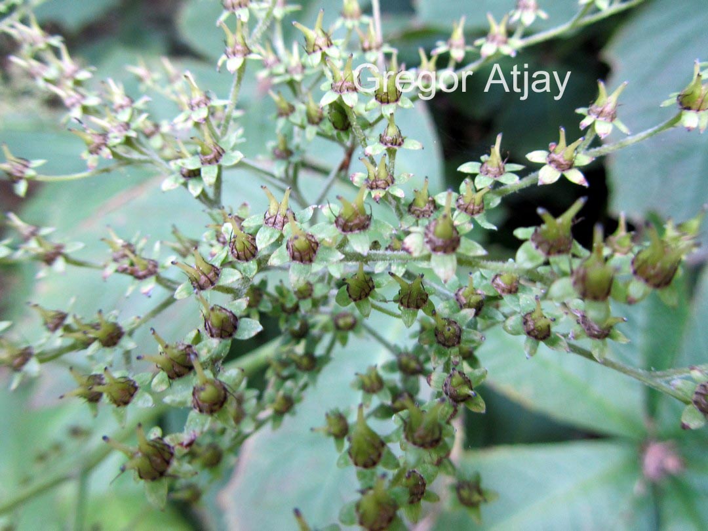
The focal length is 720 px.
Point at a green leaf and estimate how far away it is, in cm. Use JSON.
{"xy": [564, 386], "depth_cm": 15.6}
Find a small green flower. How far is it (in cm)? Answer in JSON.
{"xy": [492, 168], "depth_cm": 9.5}
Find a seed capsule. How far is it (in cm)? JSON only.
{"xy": [594, 273], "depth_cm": 7.5}
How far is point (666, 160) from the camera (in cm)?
15.3
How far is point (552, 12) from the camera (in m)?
0.175
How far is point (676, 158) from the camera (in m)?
0.151
